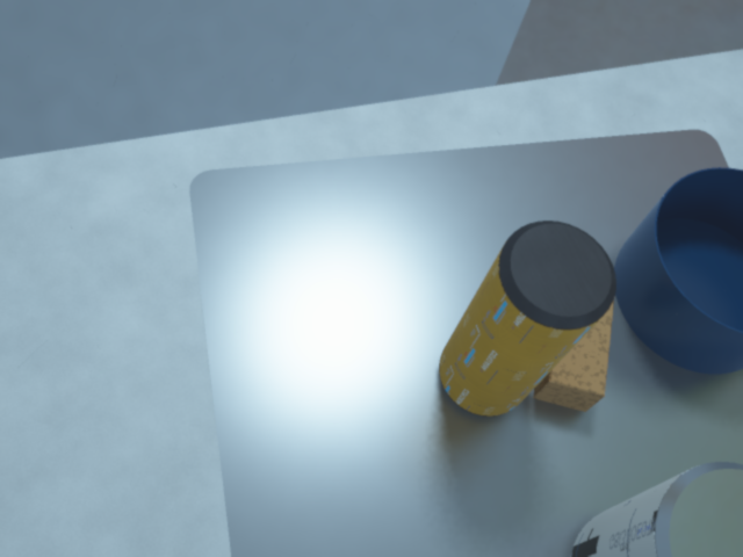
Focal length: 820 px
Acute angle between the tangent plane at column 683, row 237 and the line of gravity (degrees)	90
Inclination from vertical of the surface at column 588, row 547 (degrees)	0
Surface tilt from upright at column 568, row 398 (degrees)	0
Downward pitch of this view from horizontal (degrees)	63
